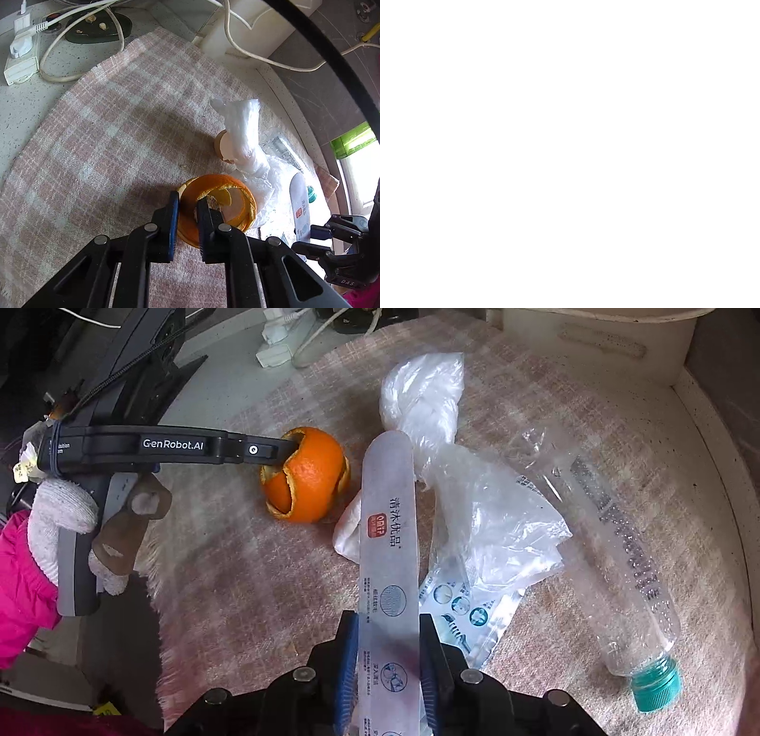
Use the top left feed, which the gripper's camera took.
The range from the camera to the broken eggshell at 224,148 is 6.8 in.
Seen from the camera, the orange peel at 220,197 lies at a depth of 5.0 in.
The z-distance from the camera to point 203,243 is 2.7 in.
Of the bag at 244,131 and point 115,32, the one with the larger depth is point 115,32.
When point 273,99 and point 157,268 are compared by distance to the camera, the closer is point 157,268.
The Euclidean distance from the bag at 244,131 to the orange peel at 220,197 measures 2.6 in.
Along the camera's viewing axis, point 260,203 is 5.9 in out.
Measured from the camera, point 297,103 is 15.5 in away.
